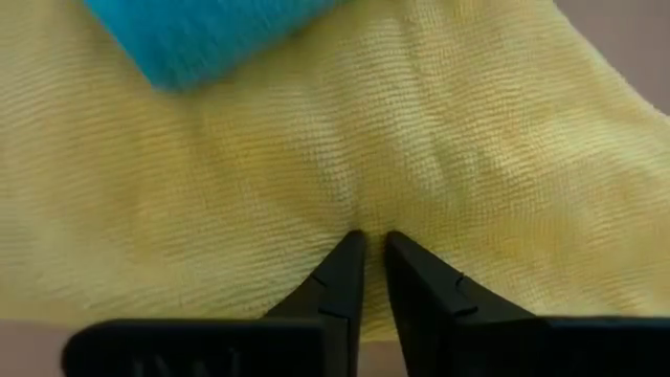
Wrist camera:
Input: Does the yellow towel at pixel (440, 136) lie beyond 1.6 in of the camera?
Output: Yes.
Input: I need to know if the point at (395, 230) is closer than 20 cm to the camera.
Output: Yes.
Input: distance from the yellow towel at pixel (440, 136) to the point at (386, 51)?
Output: 2.9 cm.
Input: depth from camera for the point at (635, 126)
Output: 10.9 cm.
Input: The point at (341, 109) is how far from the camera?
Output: 9.7 cm.
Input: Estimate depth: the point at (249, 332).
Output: 3.4 cm.
